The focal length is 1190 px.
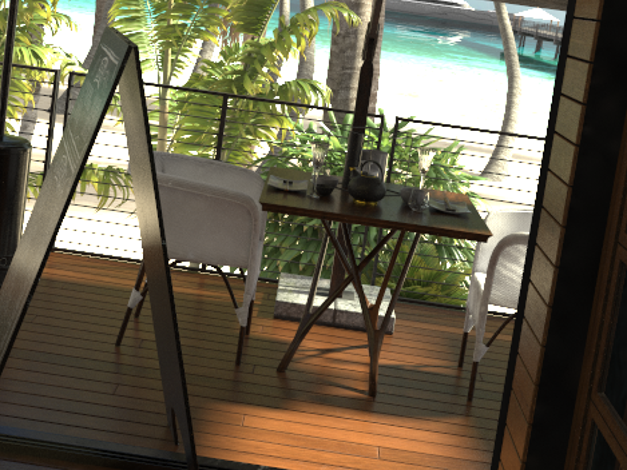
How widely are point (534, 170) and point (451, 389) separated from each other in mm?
24203

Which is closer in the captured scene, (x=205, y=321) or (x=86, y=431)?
(x=86, y=431)

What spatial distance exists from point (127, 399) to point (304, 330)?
930mm

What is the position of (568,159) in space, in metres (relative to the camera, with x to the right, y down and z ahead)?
(0.73, -0.22, 3.40)

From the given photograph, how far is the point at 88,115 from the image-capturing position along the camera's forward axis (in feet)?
11.4

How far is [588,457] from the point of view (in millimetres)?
3381

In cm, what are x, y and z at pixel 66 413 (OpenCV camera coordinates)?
(-88, 63, 427)

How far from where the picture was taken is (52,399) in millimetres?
4373

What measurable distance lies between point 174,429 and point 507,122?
2356 centimetres

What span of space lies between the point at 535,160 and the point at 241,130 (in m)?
21.1

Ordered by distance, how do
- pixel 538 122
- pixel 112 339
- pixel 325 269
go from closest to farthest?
pixel 112 339 < pixel 325 269 < pixel 538 122

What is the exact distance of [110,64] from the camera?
11.3 feet

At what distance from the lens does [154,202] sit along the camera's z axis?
337 cm

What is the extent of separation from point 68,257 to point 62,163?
9.08ft

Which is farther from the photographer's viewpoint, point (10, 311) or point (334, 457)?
point (334, 457)

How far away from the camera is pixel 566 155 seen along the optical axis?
3443 millimetres

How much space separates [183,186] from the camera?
483 cm

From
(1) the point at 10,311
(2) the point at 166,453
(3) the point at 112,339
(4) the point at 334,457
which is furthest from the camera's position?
(3) the point at 112,339

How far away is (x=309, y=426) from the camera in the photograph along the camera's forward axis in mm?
4499

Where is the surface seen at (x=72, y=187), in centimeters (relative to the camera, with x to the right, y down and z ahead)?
(-67, -13, 326)

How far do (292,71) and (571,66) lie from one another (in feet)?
166

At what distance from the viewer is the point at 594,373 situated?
338 centimetres
